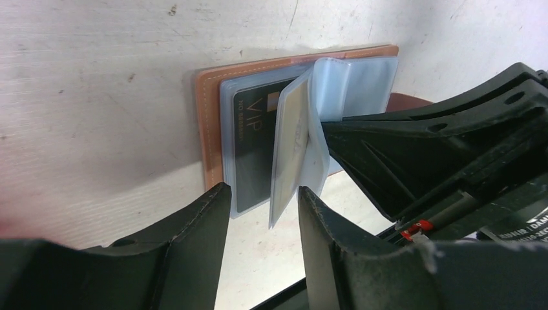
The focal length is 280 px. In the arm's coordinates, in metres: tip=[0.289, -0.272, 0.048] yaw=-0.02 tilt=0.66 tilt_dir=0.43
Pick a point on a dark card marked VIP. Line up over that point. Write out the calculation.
Dark card marked VIP: at (249, 145)
Going straight down, the gripper lands at: (234, 161)
Error right in the picture ≈ 0.011 m
Error up in the picture ≈ 0.007 m
Picture right, in the arm's axes = (cos(yaw), sin(yaw)) = (cos(-0.02), sin(-0.02)) = (1.000, -0.020)
Picture up, in the arm's axes = (-sin(yaw), cos(yaw)) = (0.020, 1.000)
Move = error right × picture right + error up × picture up = 0.011 × (1.000, -0.020) + 0.007 × (0.020, 1.000) = (0.011, 0.007) m
New position = tip + move = (0.289, -0.272) + (0.011, 0.007) = (0.300, -0.265) m
Length of the move = √(0.011² + 0.007²) = 0.013 m
Already lined up (within 0.02 m)? 0.013 < 0.02, so yes
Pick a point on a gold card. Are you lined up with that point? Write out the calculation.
Gold card: at (294, 119)
Going straight down, the gripper lands at: (234, 161)
Error right in the picture ≈ 0.035 m
Error up in the picture ≈ 0.023 m
Picture right, in the arm's axes = (cos(yaw), sin(yaw)) = (cos(-0.02), sin(-0.02)) = (1.000, -0.020)
Picture up, in the arm's axes = (-sin(yaw), cos(yaw)) = (0.020, 1.000)
Move = error right × picture right + error up × picture up = 0.035 × (1.000, -0.020) + 0.023 × (0.020, 1.000) = (0.035, 0.022) m
New position = tip + move = (0.289, -0.272) + (0.035, 0.022) = (0.324, -0.250) m
Length of the move = √(0.035² + 0.022²) = 0.041 m
Lined up (within 0.02 m)? 0.041 ≥ 0.02, so no
